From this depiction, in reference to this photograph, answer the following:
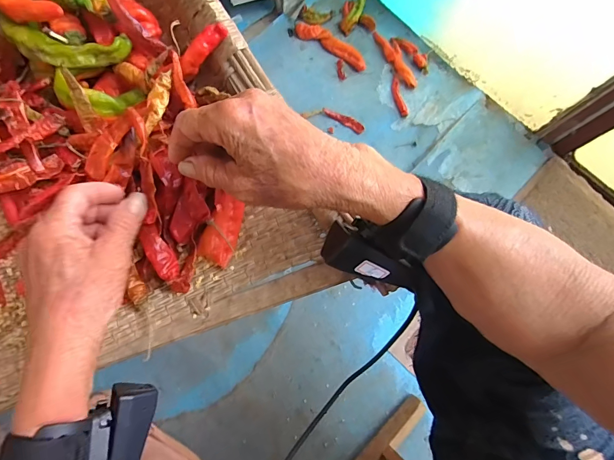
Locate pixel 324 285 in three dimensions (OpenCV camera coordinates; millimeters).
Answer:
(15, 49, 325)

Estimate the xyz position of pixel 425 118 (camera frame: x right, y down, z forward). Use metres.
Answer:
(0.277, -0.261, 0.858)

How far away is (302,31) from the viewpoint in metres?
0.876

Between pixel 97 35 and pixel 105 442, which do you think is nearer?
pixel 105 442

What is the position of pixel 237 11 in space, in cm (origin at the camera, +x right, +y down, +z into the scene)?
(-16.9, -52.8, 84.8)

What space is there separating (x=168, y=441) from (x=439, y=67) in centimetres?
100.4

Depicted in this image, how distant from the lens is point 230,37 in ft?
1.042

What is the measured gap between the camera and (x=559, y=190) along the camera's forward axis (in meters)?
0.869

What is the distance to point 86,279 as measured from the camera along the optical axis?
0.227 metres

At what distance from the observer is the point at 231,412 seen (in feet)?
2.205

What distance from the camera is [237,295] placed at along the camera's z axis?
12.84 inches

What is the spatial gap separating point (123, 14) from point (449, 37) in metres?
0.813

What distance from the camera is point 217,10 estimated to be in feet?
1.044

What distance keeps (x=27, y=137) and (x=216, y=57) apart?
0.191 meters

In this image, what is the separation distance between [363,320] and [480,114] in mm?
570

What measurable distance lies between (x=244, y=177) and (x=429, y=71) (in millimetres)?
846

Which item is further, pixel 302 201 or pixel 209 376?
pixel 209 376

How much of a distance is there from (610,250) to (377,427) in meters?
0.648

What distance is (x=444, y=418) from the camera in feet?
1.264

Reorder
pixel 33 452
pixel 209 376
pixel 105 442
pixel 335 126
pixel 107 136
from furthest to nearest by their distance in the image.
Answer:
pixel 335 126 > pixel 209 376 > pixel 107 136 > pixel 105 442 > pixel 33 452

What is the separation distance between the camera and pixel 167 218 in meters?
0.320

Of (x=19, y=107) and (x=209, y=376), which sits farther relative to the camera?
(x=209, y=376)

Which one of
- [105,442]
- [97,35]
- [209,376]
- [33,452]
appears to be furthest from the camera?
[209,376]
